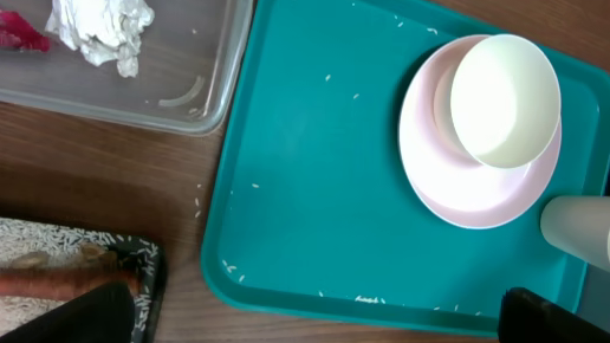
Once the image is turned upside down by a half-turn rotation, is the white tissue on the right or left of the cup?
=> right
Were the photo printed and hung upside down on a wall, which of the white tissue or the cup would be seen nearer the floor?
=> the white tissue
If this photo were flipped vertically, which side would the cup be on, right or left?
=> right
Splitting the photo into two halves along a vertical line through the gripper, is the white tissue found in the right or left part?
=> left
If you ran np.flipud on the photo, which side would the bowl at (504, 86) appear on, left or right?
=> right
